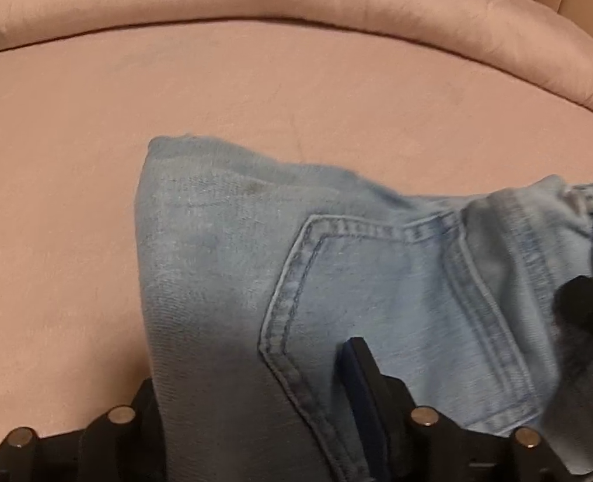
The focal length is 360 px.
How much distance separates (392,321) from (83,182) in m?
0.170

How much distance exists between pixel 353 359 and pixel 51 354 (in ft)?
0.383

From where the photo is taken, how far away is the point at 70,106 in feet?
0.693

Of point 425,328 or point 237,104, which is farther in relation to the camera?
point 237,104

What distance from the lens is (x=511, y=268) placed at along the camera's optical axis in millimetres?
131

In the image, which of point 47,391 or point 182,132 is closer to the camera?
point 47,391

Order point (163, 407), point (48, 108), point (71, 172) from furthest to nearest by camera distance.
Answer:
1. point (48, 108)
2. point (71, 172)
3. point (163, 407)

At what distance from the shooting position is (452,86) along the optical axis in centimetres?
31.6

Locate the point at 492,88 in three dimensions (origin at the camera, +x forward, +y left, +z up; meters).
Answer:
(0.340, -0.225, 0.176)

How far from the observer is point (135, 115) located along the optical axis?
211mm

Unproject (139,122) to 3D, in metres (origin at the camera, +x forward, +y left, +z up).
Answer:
(0.207, 0.100, 0.078)

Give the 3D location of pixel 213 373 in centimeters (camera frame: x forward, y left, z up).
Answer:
(9.9, 2.4, -3.9)

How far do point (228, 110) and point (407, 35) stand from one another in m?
0.260

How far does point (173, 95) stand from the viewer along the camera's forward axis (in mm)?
229

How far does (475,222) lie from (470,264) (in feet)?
0.074

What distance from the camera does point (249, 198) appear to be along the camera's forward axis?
0.141 metres

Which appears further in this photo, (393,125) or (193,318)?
(393,125)

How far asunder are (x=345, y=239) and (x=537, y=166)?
0.242 metres

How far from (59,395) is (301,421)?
9.2 cm

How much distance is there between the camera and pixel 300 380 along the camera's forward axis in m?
0.109

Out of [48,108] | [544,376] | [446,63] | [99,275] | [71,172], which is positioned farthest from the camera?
[446,63]

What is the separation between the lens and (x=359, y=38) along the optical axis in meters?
0.339

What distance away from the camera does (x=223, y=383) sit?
0.327 ft
